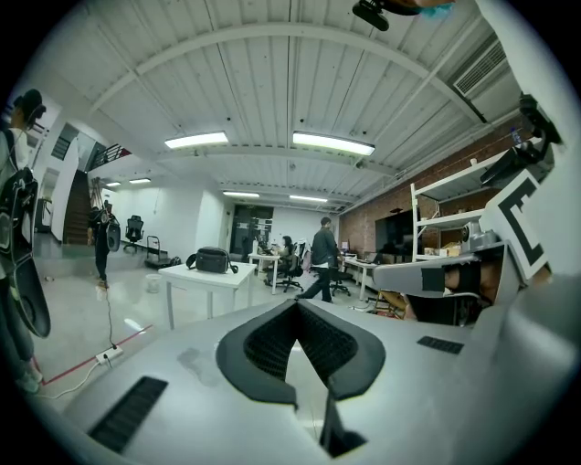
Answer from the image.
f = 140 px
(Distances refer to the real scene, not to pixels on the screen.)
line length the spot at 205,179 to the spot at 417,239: 5094 millimetres
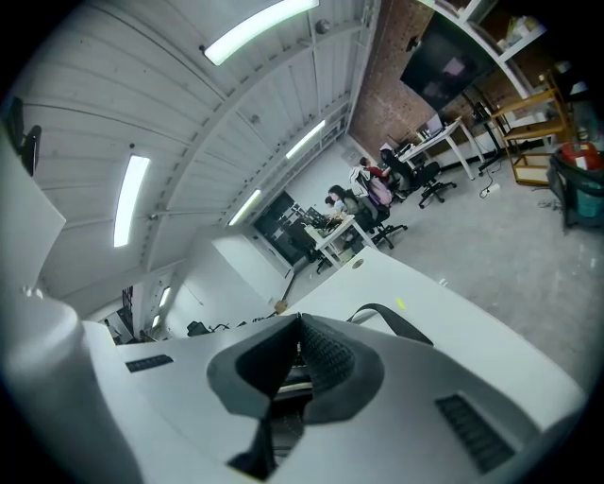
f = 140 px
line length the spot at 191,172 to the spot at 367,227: 2802 millimetres
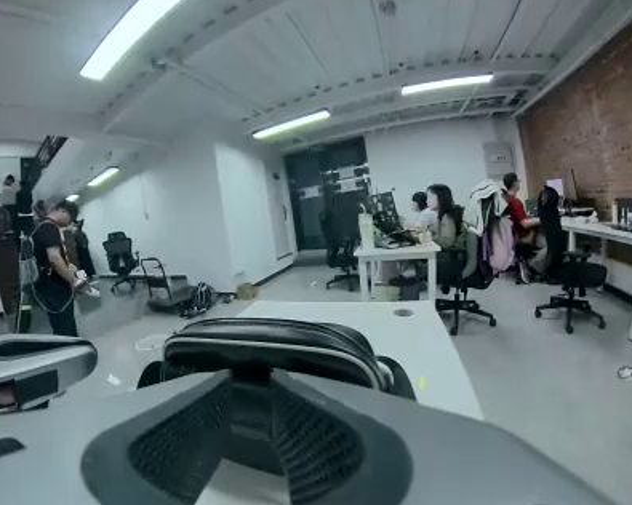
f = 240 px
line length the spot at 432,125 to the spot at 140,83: 4658 millimetres
